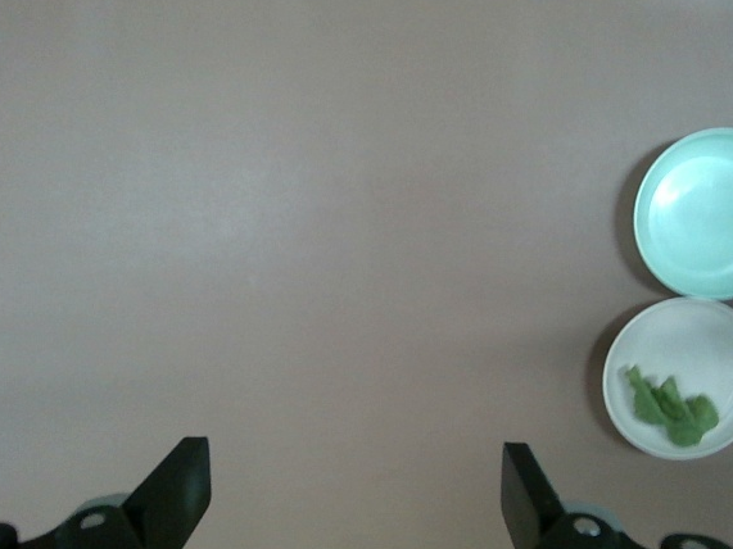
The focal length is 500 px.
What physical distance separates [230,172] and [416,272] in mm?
254

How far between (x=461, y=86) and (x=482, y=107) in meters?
0.03

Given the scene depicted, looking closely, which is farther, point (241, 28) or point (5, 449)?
point (5, 449)

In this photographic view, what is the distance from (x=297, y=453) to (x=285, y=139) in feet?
1.28

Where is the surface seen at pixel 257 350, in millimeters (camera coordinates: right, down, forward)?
(-134, 94, 621)

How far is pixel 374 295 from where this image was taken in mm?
609

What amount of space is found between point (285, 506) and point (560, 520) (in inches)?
23.64

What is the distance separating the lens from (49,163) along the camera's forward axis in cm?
61.2

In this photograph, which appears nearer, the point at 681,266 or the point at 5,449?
the point at 681,266

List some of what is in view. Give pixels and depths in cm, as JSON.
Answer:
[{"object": "lettuce", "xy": [669, 407], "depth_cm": 57.3}, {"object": "mint-green plate", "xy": [716, 213], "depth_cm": 57.6}]

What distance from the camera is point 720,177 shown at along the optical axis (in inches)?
22.51

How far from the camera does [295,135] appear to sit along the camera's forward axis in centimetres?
59.8

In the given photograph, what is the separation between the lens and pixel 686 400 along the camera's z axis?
59.4 cm

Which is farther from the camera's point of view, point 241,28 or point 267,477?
point 267,477

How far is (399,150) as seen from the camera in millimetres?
594

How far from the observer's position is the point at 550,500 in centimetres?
11.4

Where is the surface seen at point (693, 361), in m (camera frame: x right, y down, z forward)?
(0.405, 0.107, 0.593)

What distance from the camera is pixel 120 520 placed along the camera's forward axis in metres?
0.11
